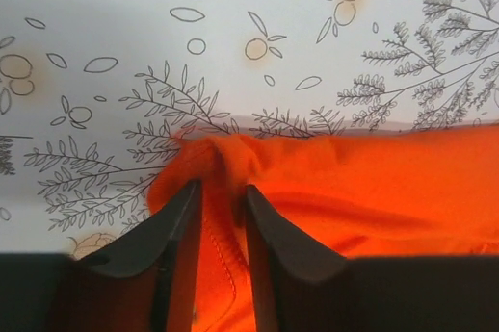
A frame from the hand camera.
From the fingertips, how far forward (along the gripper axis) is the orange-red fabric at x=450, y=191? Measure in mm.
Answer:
approx. 34 mm
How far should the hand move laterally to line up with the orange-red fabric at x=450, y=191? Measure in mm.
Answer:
right: 130 mm
